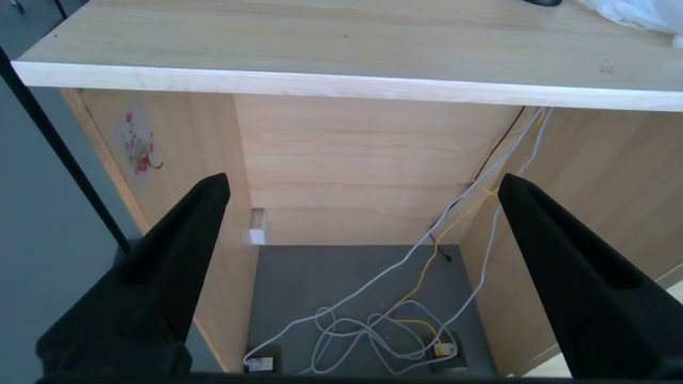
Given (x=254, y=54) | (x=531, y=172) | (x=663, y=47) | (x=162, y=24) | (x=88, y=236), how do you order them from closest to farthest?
1. (x=254, y=54)
2. (x=162, y=24)
3. (x=663, y=47)
4. (x=531, y=172)
5. (x=88, y=236)

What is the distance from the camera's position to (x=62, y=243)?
3.919ft

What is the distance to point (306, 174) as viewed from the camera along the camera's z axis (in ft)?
3.407

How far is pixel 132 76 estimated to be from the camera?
0.779 feet

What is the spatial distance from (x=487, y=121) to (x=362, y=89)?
78.2 cm

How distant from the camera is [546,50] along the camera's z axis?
12.61 inches

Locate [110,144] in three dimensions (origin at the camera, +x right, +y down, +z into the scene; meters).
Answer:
(-0.212, -0.047, 0.327)

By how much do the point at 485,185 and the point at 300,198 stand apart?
567 millimetres

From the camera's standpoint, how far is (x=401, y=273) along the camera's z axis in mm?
1260

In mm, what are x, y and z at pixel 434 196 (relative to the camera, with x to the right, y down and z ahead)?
(291, 1, 1148)

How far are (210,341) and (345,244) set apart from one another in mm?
673

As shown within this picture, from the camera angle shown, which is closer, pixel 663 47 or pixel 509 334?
pixel 663 47

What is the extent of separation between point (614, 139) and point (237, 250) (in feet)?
2.818

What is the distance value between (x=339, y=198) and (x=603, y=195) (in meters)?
0.665

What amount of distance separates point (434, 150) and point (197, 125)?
64.3 cm

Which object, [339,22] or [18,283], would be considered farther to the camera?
[18,283]

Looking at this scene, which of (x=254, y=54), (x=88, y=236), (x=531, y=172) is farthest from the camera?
(x=88, y=236)

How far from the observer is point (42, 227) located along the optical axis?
3.943ft

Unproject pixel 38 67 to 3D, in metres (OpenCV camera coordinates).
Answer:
(-0.194, -0.082, 0.231)

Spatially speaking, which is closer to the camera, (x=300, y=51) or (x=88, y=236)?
(x=300, y=51)

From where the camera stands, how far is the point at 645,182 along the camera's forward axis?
646mm

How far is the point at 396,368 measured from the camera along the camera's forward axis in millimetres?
1080

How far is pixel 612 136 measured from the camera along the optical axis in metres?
0.709
